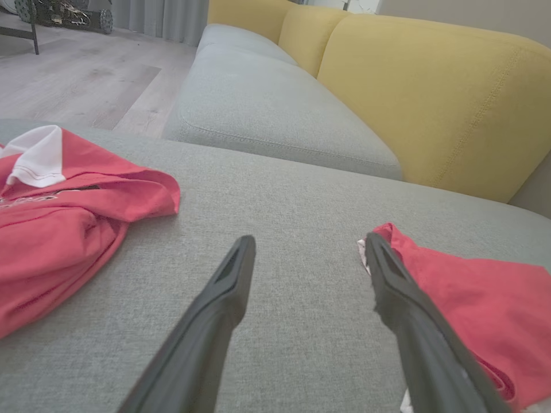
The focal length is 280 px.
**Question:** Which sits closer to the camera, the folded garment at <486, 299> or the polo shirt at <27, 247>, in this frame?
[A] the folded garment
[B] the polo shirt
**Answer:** [B] the polo shirt

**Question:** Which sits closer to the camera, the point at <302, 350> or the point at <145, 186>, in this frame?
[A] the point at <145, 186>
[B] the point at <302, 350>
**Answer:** [B] the point at <302, 350>

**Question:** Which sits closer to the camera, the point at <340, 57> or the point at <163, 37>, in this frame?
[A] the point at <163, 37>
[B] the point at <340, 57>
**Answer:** [B] the point at <340, 57>

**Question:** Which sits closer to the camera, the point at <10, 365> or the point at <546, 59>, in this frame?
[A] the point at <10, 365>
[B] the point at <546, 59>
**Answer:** [A] the point at <10, 365>

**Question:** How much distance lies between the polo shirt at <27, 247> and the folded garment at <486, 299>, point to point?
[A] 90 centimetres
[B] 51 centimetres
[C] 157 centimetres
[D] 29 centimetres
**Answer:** [D] 29 centimetres

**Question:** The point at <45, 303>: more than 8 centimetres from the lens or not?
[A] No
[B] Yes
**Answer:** [B] Yes

